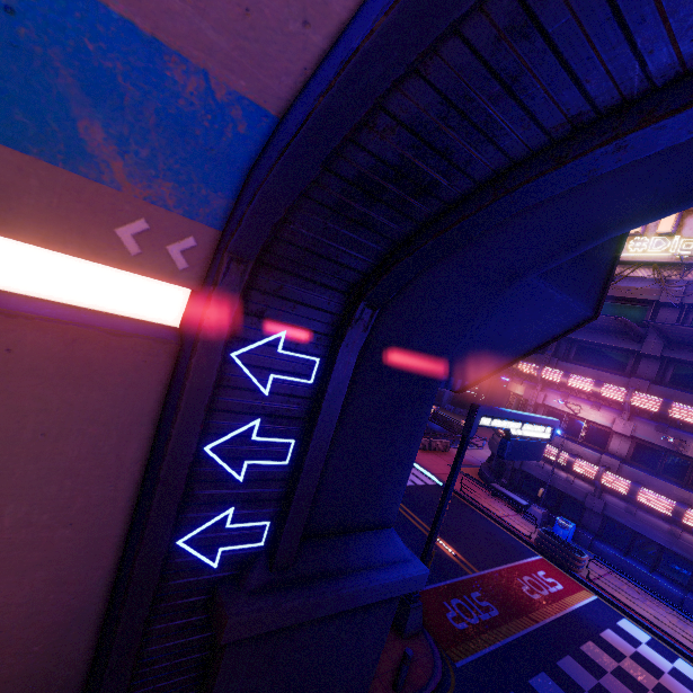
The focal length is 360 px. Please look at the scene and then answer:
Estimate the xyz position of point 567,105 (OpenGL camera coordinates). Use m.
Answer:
(1.89, 2.06, -3.10)

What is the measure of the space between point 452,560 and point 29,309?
57.3 feet

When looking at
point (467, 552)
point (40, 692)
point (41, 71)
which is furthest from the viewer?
point (467, 552)

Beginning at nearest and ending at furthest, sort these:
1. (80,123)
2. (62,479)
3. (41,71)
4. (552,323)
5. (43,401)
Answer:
1. (41,71)
2. (80,123)
3. (43,401)
4. (62,479)
5. (552,323)

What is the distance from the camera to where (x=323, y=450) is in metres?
5.98

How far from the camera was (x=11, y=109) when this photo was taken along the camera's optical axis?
3.07 metres

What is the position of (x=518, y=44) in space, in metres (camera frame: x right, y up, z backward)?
(1.26, 2.22, -2.65)

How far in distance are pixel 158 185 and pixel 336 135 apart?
208 centimetres

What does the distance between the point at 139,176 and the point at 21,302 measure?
2.10m

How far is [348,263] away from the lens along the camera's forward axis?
16.9 ft

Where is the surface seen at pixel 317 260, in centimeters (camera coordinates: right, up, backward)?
(-41, 119, -501)

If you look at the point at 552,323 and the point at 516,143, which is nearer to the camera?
the point at 516,143

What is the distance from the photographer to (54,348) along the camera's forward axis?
427cm

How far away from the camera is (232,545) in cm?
571

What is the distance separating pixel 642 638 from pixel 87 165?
74.6 ft

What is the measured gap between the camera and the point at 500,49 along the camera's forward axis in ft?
8.83

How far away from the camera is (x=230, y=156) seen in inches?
152

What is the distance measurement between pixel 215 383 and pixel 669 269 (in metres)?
25.5

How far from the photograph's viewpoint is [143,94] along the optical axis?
3212 millimetres

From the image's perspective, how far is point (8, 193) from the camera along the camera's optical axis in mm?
3420

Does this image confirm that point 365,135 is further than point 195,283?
No

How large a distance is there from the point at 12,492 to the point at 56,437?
0.80 m

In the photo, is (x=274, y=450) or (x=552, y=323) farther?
(x=552, y=323)
